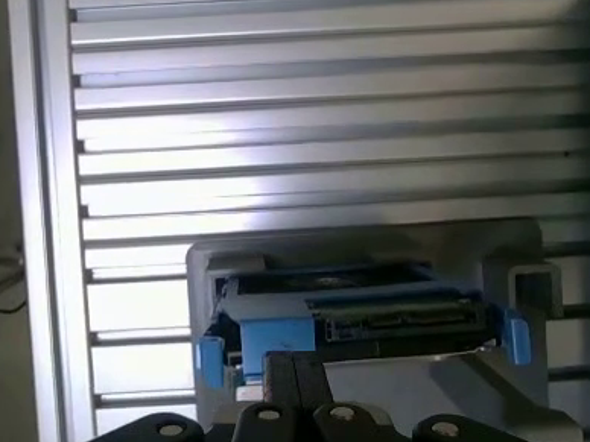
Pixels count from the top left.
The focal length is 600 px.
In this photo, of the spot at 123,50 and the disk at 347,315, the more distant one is the spot at 123,50.
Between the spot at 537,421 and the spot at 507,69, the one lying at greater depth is the spot at 507,69.
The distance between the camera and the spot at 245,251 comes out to 0.36 m.
